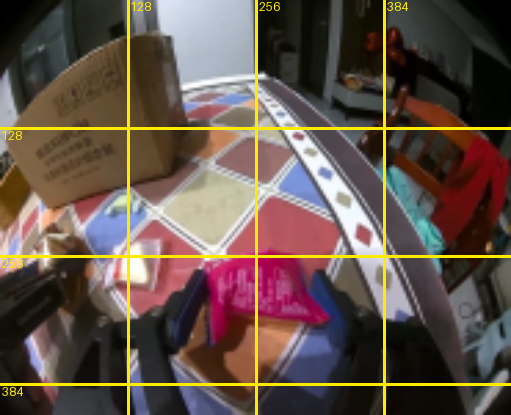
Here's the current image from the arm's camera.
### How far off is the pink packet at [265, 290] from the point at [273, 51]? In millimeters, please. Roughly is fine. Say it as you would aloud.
three thousand six hundred seventy-eight millimetres

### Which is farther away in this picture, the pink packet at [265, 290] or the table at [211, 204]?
the table

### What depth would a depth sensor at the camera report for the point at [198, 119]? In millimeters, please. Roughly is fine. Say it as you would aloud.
two hundred seventy-three millimetres

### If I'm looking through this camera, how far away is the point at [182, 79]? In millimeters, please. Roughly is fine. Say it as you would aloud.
nine hundred sixty-three millimetres

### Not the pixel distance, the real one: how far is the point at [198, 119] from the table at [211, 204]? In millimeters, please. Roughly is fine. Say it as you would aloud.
one hundred ninety-two millimetres

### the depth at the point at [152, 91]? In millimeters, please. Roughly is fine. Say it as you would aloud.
one hundred twenty-seven millimetres

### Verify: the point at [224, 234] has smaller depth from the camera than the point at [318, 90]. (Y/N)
Y

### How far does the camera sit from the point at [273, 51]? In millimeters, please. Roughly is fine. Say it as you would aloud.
two thousand four hundred one millimetres

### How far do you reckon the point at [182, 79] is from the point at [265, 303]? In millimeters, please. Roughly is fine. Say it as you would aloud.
one thousand three hundred eighty-three millimetres

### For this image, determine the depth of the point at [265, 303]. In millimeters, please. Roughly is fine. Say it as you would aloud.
eighty-eight millimetres

